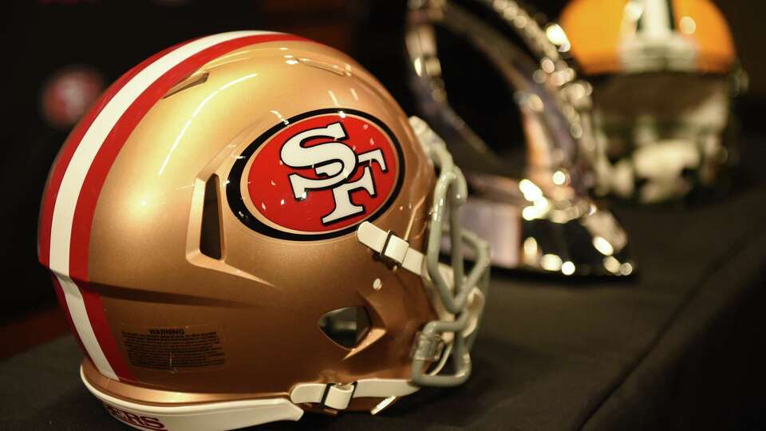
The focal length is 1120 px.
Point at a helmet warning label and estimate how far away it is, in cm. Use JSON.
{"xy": [174, 347], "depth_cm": 81.3}
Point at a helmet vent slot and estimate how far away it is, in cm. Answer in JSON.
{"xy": [211, 221], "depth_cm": 80.8}
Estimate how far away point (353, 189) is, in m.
0.831
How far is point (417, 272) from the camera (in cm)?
86.6
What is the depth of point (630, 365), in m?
0.963
